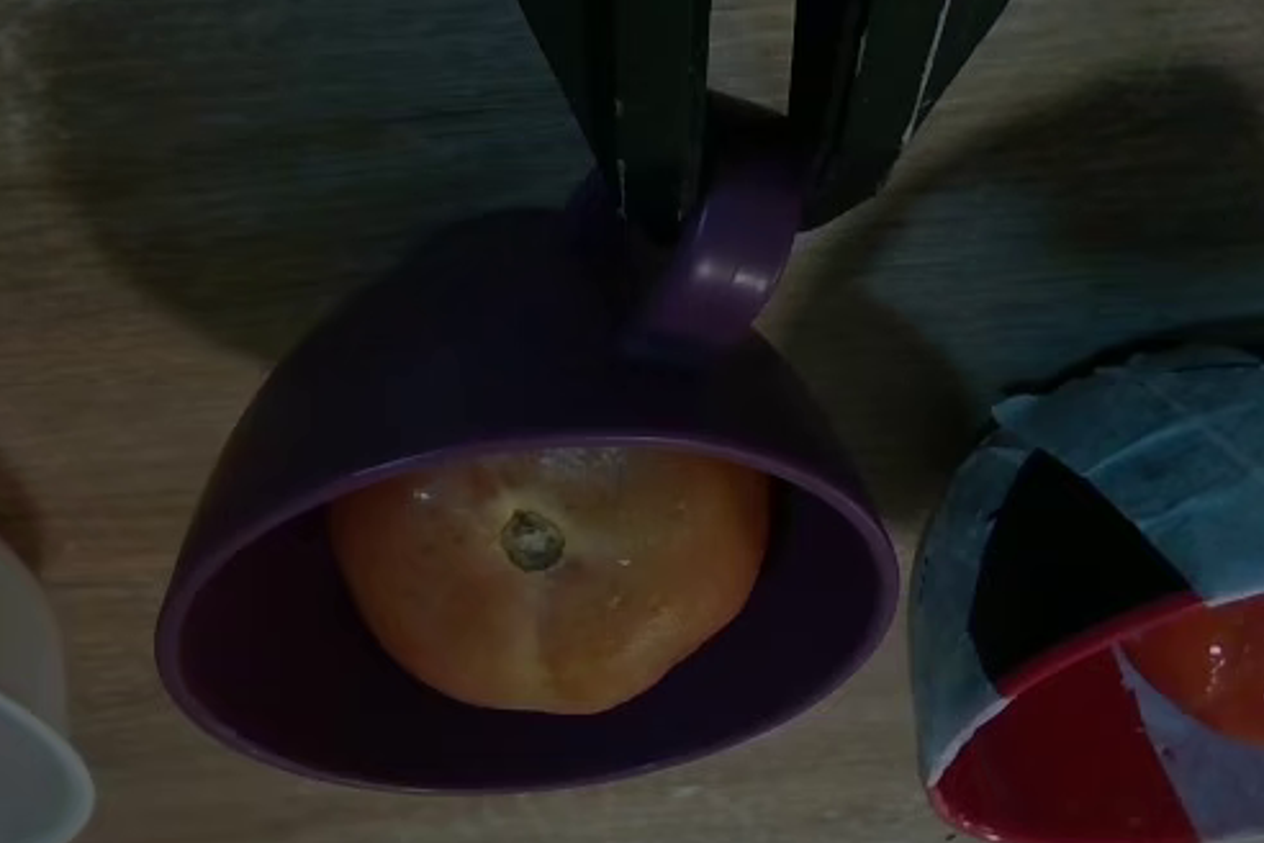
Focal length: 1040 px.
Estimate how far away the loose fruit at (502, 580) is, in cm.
16.0
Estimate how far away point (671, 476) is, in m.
0.156
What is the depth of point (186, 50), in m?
0.162
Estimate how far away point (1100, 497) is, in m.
0.184
